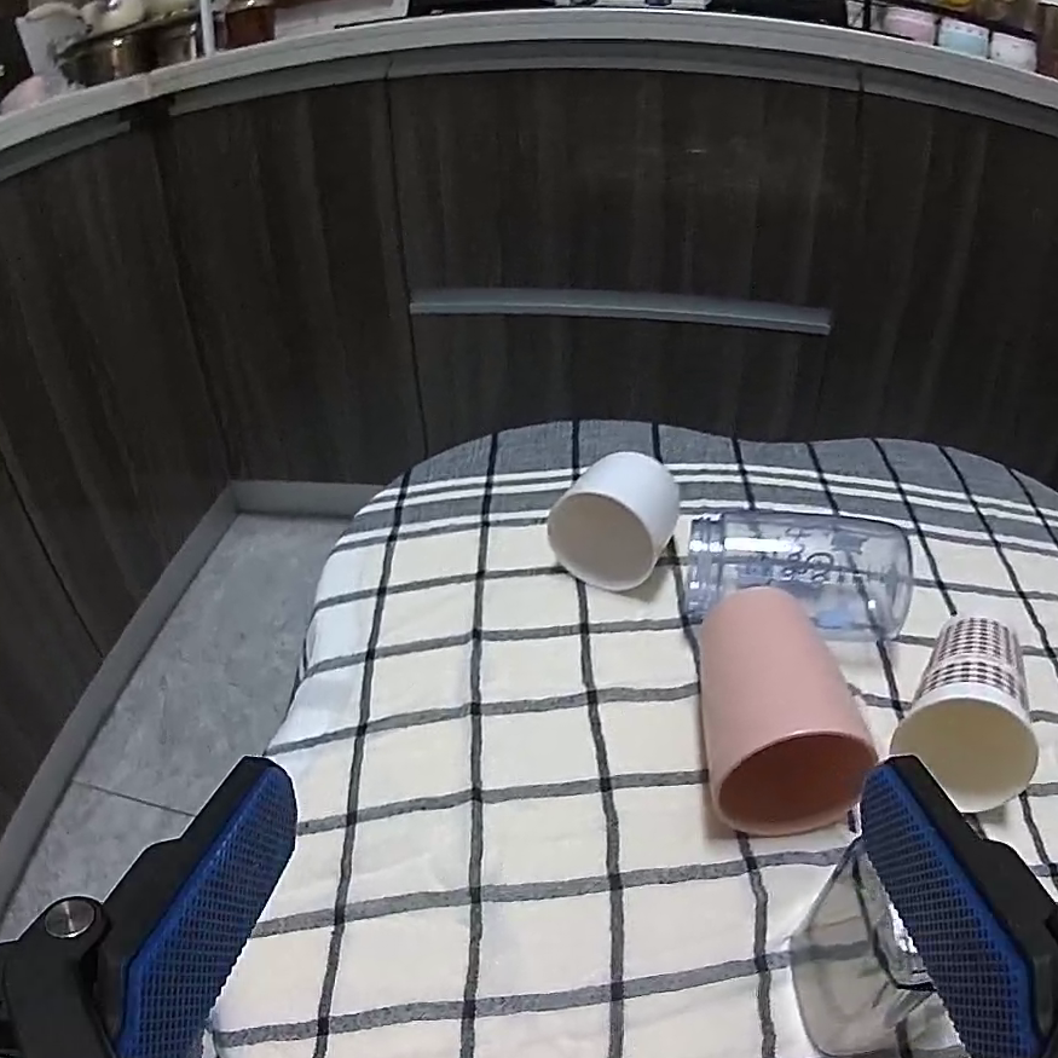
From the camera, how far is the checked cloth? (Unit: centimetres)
approx. 24.2 centimetres

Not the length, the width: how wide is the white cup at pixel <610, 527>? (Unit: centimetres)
approx. 8.5 centimetres

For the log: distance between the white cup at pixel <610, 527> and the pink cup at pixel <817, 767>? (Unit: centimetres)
approx. 18.0 centimetres

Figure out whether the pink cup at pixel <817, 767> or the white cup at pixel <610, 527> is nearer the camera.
the pink cup

